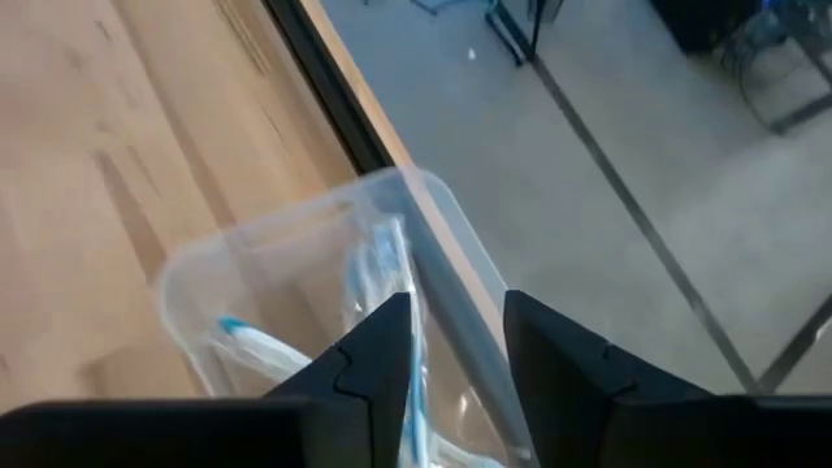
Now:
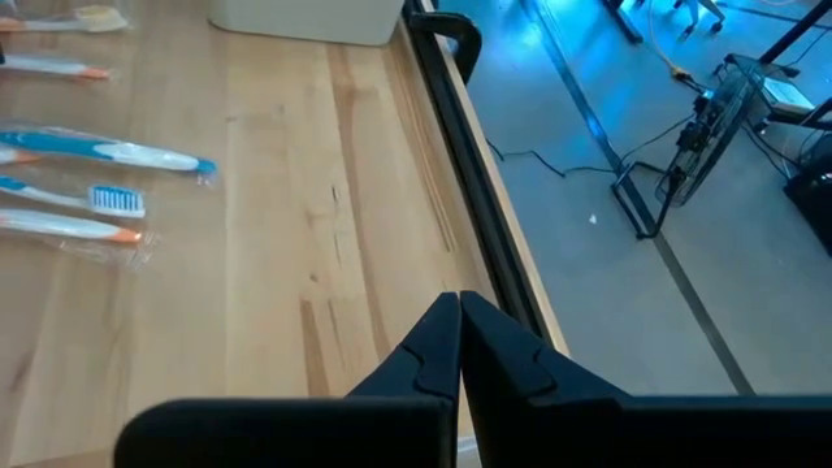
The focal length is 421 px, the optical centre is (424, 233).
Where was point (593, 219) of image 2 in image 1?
[471, 54]
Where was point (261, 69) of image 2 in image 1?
out of view
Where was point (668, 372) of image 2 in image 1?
[555, 184]
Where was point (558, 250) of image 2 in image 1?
[442, 92]
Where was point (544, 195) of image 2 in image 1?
[419, 37]
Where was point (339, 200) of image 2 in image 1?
[112, 35]
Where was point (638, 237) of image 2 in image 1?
[517, 64]
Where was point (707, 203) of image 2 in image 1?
[578, 18]
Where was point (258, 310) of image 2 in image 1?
[40, 169]
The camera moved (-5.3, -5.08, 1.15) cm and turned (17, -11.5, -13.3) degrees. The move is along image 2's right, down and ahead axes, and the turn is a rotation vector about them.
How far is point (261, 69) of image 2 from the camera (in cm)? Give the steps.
Match in image 1: out of view, so can't triangulate
Estimated depth ≈ 37.3 cm
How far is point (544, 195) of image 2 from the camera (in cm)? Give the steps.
Match in image 1: (419, 37)
Lens distortion: small
Corrected for the turn = (419, 37) rotated by (-17, 11.5, 13.3) degrees = (530, 184)
Parallax in x = 530 - 544 = -14 px
Pixels from centre = 530 - 424 = 106 px
Depth = (focal length * move right - pixels from centre * move ahead) / parallax = (421 * (-5.3) - 106 * 1.15) / (-14) = (-2231.3 - 121.9) / (-14) = -2353.2 / (-14) = 168.1 cm
